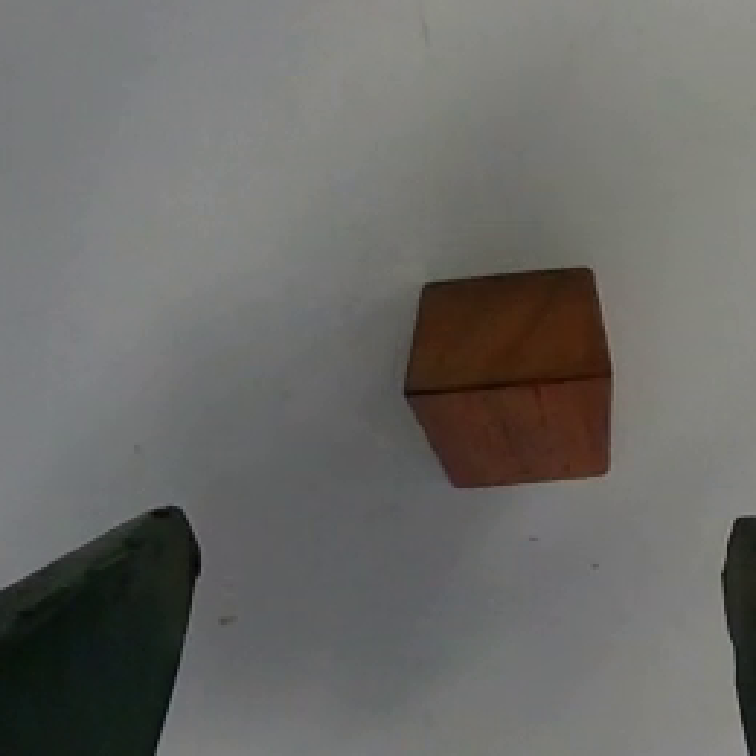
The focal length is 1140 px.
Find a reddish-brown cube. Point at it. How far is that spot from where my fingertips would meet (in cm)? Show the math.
Where the fingertips would meet: at (453, 536), depth ≈ 14.9 cm
Reddish-brown cube: at (507, 370), depth ≈ 16.4 cm
Ahead = object depth - fingertip depth = 16.4 - 14.9 = 1.5 cm
Right of the fingertips ≈ 0.7 cm
Down from the fingertips ≈ -2.2 cm
Straight-line distance = sqrt(ahead^2 + right^2 + down^2) = sqrt(1.5^2 + 0.7^2 + (-2.2)^2) = 2.8 cm
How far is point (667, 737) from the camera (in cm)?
24.5
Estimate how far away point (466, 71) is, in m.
0.181
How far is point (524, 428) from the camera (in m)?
0.178
